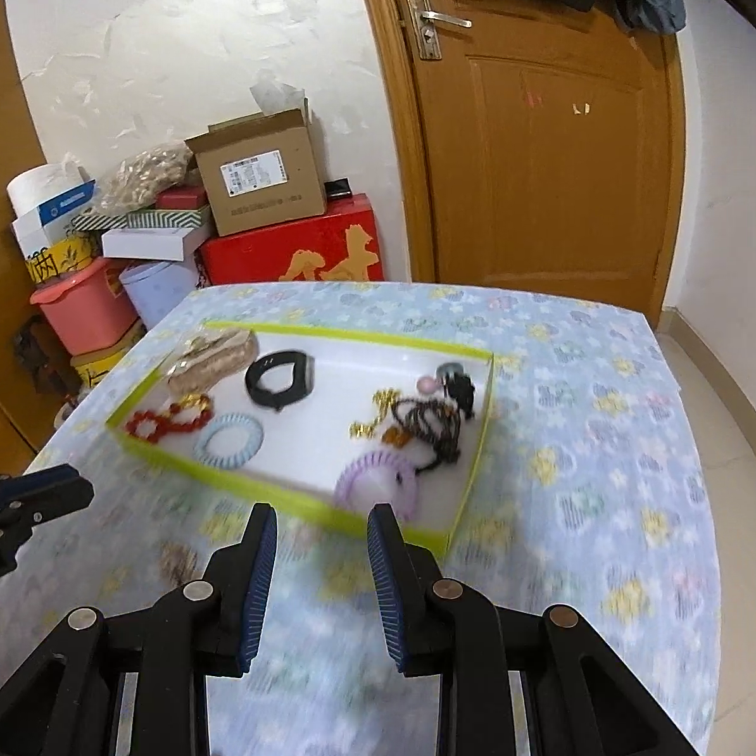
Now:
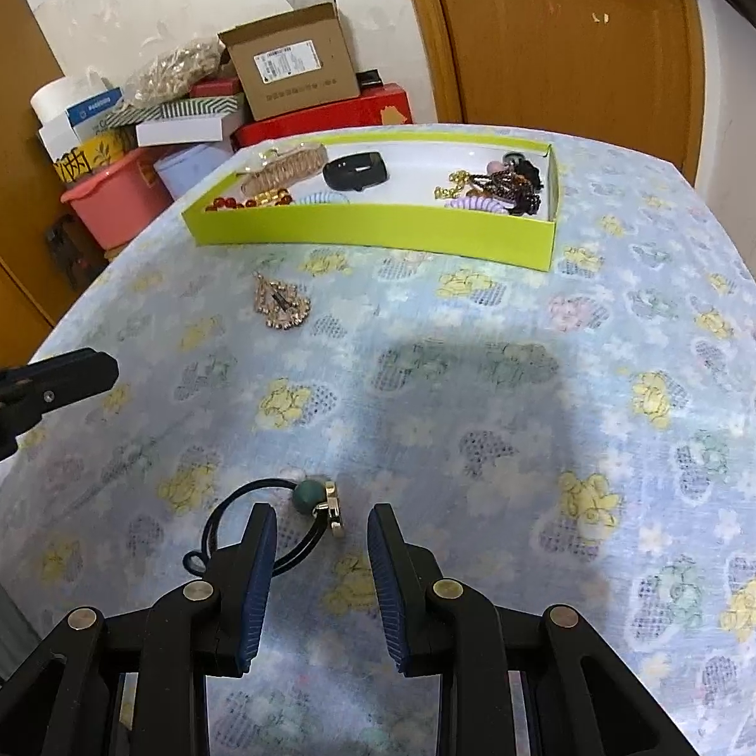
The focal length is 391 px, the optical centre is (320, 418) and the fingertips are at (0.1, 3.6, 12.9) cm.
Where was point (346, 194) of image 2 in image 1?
[262, 415]
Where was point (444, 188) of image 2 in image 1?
[361, 422]
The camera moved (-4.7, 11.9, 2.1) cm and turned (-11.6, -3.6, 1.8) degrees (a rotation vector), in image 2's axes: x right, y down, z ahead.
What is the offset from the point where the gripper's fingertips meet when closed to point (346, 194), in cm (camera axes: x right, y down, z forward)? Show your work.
In image 1: (262, 415)
Lens distortion: too large to triangulate
Depth ≈ 28.1 cm
Right of the camera ≈ 2.1 cm
Down from the camera ≈ -18.4 cm
Offset = (right, down, depth) − fingertips = (2.1, -18.4, 28.1) − (0.1, 3.6, 12.9) = (2.0, -22.0, 15.2) cm
Between the fingers? no
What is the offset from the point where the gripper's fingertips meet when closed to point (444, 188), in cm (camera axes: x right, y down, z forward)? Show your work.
In image 1: (361, 422)
Lens distortion: too large to triangulate
Depth ≈ 25.3 cm
Right of the camera ≈ 9.6 cm
Down from the camera ≈ -17.8 cm
Offset = (right, down, depth) − fingertips = (9.6, -17.8, 25.3) − (0.1, 3.6, 12.9) = (9.5, -21.4, 12.4) cm
Between the fingers? no
